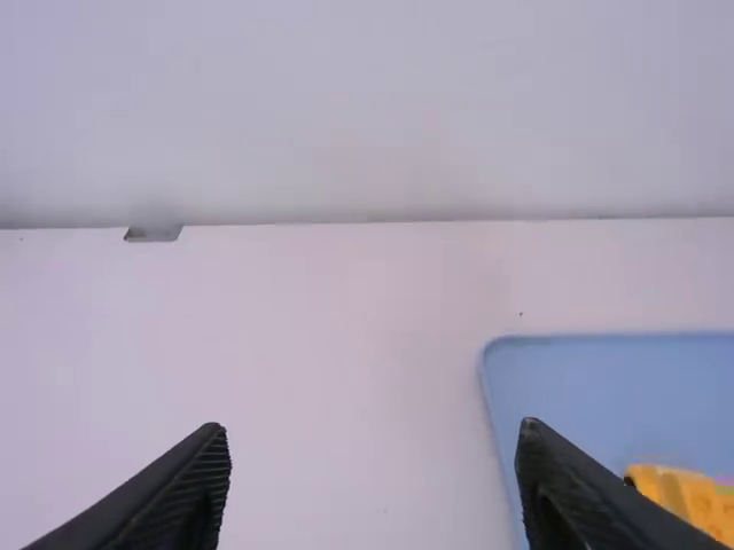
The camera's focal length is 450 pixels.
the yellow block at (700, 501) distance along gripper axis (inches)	4
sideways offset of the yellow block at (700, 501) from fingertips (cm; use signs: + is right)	+19
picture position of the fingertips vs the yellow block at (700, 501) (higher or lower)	higher
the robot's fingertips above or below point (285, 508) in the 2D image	above
